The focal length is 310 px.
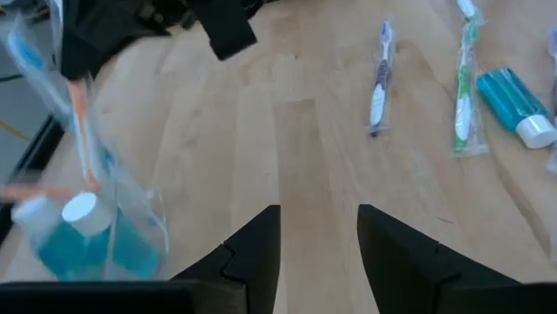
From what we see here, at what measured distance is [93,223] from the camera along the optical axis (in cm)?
20.2

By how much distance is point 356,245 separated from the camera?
24.1 cm

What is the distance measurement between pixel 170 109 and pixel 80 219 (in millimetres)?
242

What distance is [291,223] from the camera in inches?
10.50

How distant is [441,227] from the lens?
23.4 cm

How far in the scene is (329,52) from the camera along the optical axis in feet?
1.360

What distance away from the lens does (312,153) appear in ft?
1.020

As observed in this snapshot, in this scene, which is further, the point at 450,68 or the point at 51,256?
the point at 450,68

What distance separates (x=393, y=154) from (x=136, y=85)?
1.267 ft

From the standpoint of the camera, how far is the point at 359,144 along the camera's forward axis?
30.5 centimetres

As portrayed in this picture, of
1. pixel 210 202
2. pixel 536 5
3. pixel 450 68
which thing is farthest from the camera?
pixel 536 5

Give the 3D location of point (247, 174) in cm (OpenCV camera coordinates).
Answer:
(-3.1, 1.8, 31.3)

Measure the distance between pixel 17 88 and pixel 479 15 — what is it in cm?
312.3

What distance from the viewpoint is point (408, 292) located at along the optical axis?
0.222ft

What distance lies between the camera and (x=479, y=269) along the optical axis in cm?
6.0

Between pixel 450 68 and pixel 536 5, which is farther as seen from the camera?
pixel 536 5

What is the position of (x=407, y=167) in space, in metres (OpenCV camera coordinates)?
(0.116, 0.009, 0.275)

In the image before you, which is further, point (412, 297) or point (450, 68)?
point (450, 68)

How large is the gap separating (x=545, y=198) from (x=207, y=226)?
10.95 inches

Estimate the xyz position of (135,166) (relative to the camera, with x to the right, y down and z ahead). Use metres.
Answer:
(-0.164, 0.011, 0.360)

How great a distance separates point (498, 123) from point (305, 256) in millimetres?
217

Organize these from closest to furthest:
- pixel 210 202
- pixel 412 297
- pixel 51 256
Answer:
pixel 412 297 < pixel 51 256 < pixel 210 202

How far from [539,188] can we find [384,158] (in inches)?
4.75
